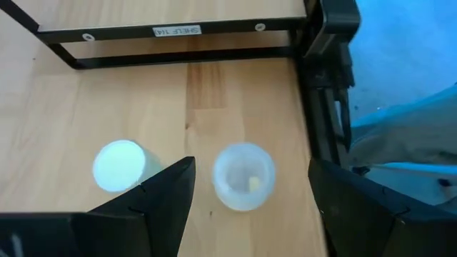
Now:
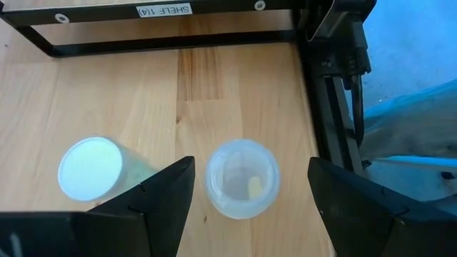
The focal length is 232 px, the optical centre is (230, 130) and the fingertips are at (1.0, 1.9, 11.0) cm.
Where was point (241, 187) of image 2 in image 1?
[243, 184]
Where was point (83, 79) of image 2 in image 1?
[102, 89]
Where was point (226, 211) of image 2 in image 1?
[230, 204]
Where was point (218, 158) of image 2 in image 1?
[223, 159]
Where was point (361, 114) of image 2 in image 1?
[348, 123]
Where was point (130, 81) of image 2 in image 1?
[144, 91]
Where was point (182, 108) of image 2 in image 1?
[191, 115]
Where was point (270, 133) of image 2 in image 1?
[269, 137]
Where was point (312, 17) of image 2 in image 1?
[306, 37]
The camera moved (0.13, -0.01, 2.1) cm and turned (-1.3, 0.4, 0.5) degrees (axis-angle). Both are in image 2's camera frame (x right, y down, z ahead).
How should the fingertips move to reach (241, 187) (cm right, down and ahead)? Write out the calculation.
Same point in image 1: (243, 184)
Lens distortion: small
With the camera's turn undone = (243, 184) rotated by (1.3, -0.4, -0.5) degrees = (242, 178)
Disparity in y = 178 - 187 = -9 px, too small to triangulate
Depth: about 9.2 cm
Right of the camera = (x - centre x) * depth / focal length = (241 - 230) * 9.2 / 232 = 0.4 cm
Down from the camera = (y - centre y) * depth / focal length = (187 - 130) * 9.2 / 232 = 2.3 cm
Offset = (right, down, depth) - fingertips = (0.4, 2.3, 9.2) - (1.0, 1.9, 11.0) = (-0.6, 0.4, -1.8) cm
Between the fingers? yes
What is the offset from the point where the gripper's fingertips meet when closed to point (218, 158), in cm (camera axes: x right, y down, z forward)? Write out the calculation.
Same point in image 1: (223, 159)
Lens distortion: small
With the camera's turn undone = (223, 159) rotated by (1.3, -0.4, -0.5) degrees = (222, 154)
Disparity in x = 222 - 218 = 4 px, too small to triangulate
Depth: about 9.6 cm
Right of the camera = (x - centre x) * depth / focal length = (218 - 230) * 9.6 / 232 = -0.5 cm
Down from the camera = (y - centre y) * depth / focal length = (158 - 130) * 9.6 / 232 = 1.2 cm
Offset = (right, down, depth) - fingertips = (-0.5, 1.2, 9.6) - (1.0, 1.9, 11.0) = (-1.5, -0.7, -1.4) cm
Between the fingers? maybe
